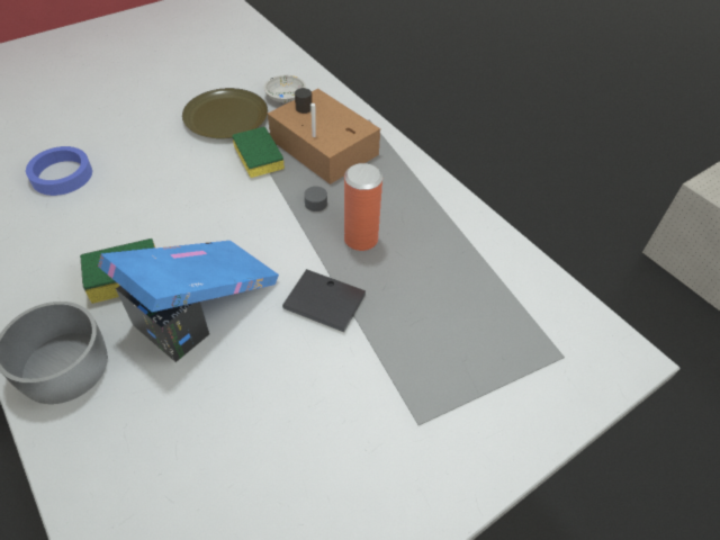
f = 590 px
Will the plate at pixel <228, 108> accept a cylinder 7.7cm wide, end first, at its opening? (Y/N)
Y
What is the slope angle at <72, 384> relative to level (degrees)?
87
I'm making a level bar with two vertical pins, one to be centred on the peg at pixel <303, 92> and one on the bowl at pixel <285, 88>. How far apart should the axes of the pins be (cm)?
13.2
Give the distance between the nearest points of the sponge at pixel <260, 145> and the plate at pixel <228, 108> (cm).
1.2
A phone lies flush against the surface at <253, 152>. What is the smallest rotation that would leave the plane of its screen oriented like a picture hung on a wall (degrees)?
90
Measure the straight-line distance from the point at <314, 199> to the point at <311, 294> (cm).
18.2
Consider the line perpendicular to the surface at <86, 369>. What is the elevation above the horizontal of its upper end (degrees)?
2
